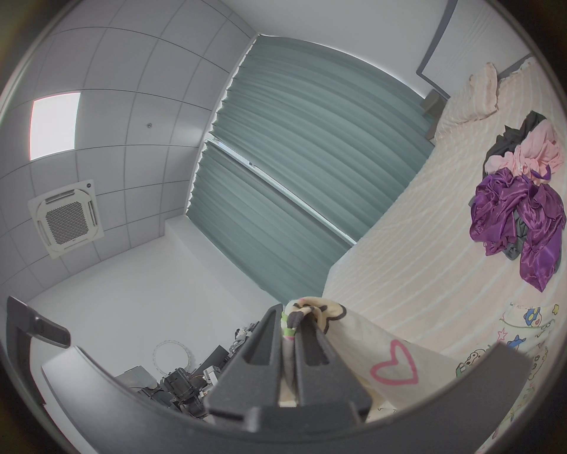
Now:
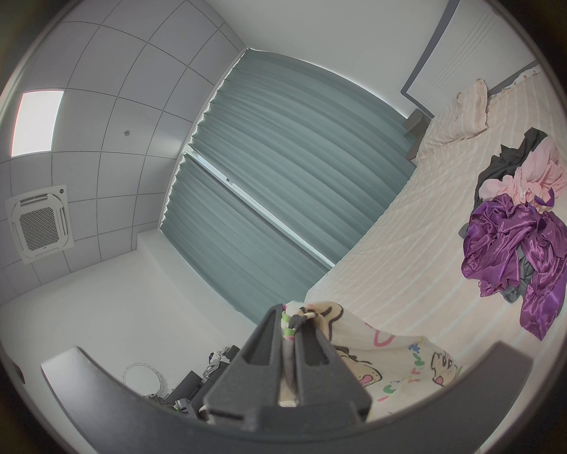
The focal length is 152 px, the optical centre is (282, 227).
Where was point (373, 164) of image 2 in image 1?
[392, 144]
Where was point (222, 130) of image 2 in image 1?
[242, 116]
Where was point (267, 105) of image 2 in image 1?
[285, 90]
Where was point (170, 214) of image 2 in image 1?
[196, 200]
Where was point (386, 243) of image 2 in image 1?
[405, 218]
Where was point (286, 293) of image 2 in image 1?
[309, 271]
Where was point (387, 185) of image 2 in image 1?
[406, 164]
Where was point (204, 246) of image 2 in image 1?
[229, 228]
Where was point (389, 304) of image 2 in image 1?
[408, 269]
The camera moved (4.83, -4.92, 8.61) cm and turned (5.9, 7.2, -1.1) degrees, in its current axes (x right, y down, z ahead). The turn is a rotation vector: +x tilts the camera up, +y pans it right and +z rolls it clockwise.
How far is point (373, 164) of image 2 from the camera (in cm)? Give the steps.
Match in image 1: (392, 144)
Lens distortion: too large to triangulate
Estimated depth ≈ 131.6 cm
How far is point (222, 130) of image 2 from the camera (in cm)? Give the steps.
Match in image 1: (242, 116)
Lens distortion: too large to triangulate
Estimated depth ≈ 167.8 cm
